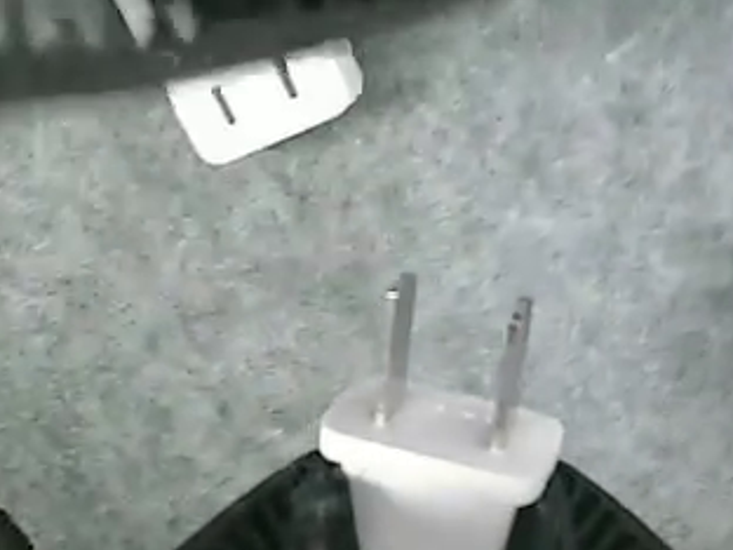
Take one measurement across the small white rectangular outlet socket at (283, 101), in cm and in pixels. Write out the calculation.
True size ≈ 3.3 cm
Endpoints: (182, 126), (362, 82)
Size in the image = √((362 − 182)² + (126 − 82)²) = 185 px
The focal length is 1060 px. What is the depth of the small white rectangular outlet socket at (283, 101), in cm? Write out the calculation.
Distance from the camera = focal length × true size / size in the image = 1060 × 3.3 / 185 = 18.9 cm
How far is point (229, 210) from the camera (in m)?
0.219
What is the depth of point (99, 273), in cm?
22.4
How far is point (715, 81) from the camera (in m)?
0.210
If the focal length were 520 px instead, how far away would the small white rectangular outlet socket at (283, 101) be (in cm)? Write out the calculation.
Distance from the camera = focal length × true size / size in the image = 520 × 3.3 / 185 = 9.3 cm
